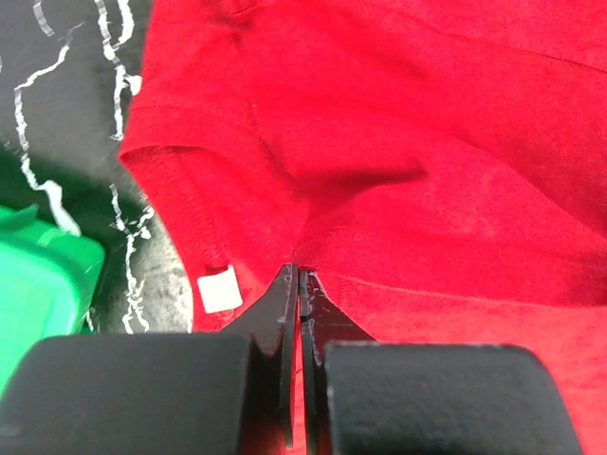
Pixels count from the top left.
Query: In the frame, is the small white label to the right or to the left of the red cloth seen at 408,149?
Options: right | left
Result: left
Query: Check this for me: is the small white label narrower than 5 cm?
Options: Yes | No
Result: Yes
Query: Which direction in the image, down or up, should the red cloth seen at 408,149 be moved toward the small white label?
Options: up | down
Result: down
